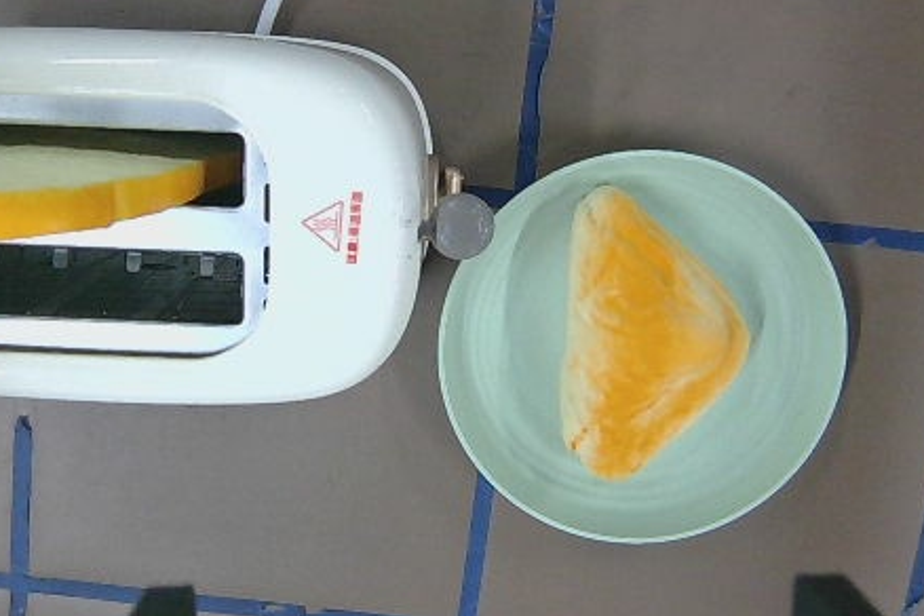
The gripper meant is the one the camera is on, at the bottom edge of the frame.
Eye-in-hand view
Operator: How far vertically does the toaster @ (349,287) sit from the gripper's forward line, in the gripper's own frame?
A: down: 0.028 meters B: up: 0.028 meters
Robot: B
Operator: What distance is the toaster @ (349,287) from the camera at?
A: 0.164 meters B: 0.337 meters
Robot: B
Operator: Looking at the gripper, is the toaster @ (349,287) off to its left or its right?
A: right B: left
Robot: B
